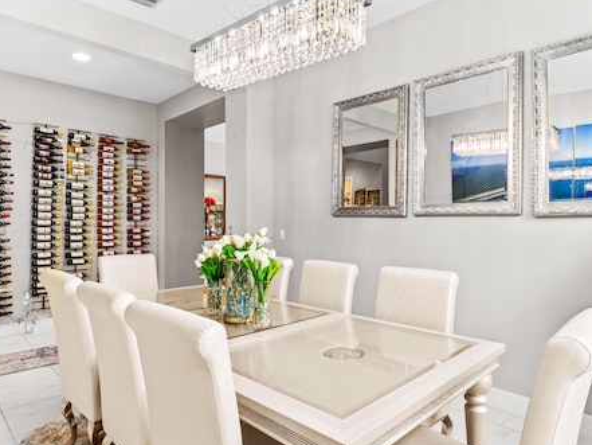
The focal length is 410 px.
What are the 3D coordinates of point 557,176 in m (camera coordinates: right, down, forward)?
(1.55, -0.27, 2.48)

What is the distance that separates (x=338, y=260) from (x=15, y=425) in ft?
8.57

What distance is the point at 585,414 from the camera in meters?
2.40

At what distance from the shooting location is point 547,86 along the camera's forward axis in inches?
99.9

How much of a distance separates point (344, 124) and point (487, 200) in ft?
4.68

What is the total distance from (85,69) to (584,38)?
4.51m

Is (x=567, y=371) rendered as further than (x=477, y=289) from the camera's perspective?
No

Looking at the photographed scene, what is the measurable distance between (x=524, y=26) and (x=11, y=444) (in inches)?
154

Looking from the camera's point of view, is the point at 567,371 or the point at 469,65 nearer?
the point at 567,371

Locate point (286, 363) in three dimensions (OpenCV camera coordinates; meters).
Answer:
(-0.03, 0.49, 1.43)

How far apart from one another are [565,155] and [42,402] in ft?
12.2

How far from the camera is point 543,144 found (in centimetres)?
254

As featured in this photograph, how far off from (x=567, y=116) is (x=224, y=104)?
3.35m

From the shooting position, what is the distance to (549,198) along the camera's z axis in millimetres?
2509

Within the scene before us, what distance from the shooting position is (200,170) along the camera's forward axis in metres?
6.11

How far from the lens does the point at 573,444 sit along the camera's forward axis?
106 centimetres

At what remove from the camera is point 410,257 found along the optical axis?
3.19 m

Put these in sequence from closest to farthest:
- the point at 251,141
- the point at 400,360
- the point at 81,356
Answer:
the point at 400,360
the point at 81,356
the point at 251,141

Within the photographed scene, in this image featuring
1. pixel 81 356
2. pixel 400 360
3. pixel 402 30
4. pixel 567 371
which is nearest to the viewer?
pixel 567 371

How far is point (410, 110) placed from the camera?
318 centimetres

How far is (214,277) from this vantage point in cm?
210

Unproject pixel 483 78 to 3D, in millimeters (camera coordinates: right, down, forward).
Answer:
(1260, -963, 2810)
